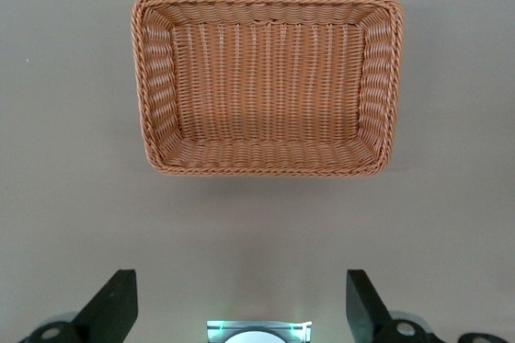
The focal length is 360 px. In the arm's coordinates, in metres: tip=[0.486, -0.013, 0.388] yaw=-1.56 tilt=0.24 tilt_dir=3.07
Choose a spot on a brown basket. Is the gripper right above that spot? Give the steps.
Brown basket: pixel (263, 83)
Spot straight below the gripper: (262, 101)
Error right in the picture ≈ 0.002 m
Error up in the picture ≈ 0.028 m
Picture right, in the arm's axes = (cos(yaw), sin(yaw)) = (cos(-1.56), sin(-1.56)) = (0.011, -1.000)
Picture up, in the arm's axes = (-sin(yaw), cos(yaw)) = (1.000, 0.011)
Move = error right × picture right + error up × picture up = 0.002 × (0.011, -1.000) + 0.028 × (1.000, 0.011) = (0.028, -0.002) m
New position = tip + move = (0.486, -0.013) + (0.028, -0.002) = (0.514, -0.015) m
Distance to move = √(0.028² + (-0.002)²) = 0.028 m
Lined up (within 0.02 m)? 0.028 ≥ 0.02, so no
